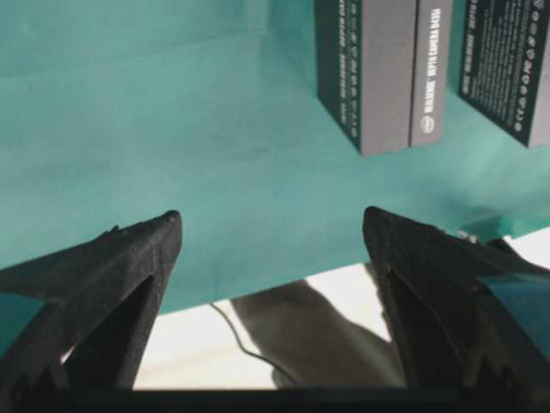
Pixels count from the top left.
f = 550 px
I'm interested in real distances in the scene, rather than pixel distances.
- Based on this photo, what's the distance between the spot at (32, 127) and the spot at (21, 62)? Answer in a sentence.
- That's roughly 1.8 inches.
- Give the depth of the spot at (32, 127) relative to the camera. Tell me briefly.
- Looks like 14.3 inches.
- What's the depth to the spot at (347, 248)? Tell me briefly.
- Estimated at 19.3 inches.
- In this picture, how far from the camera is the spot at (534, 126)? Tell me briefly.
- 14.0 inches, roughly.
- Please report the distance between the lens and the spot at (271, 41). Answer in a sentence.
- Its depth is about 14.6 inches.
